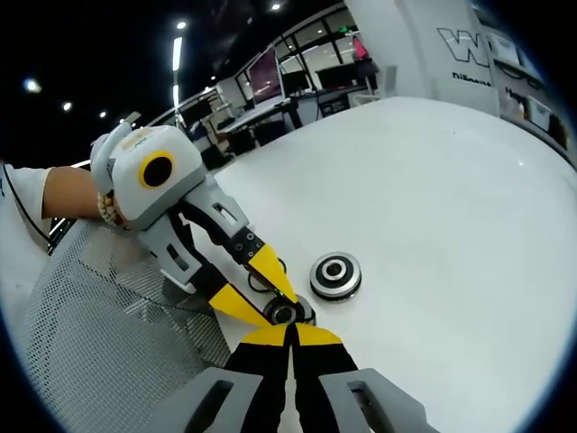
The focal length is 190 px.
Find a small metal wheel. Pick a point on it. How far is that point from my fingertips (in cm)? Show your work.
Where the fingertips would meet: pixel (296, 315), depth ≈ 12.5 cm
Small metal wheel: pixel (335, 274), depth ≈ 14.8 cm
Forward = object depth - fingertip depth = 14.8 - 12.5 = 2.3 cm
Right of the fingertips ≈ 3.2 cm
Down from the fingertips ≈ -2.4 cm
Straight-line distance = sqrt(forward^2 + right^2 + down^2) = sqrt(2.3^2 + 3.2^2 + (-2.4)^2) = 4.6 cm
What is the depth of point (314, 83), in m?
3.09
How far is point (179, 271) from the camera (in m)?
0.12
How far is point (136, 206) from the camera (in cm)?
10.0
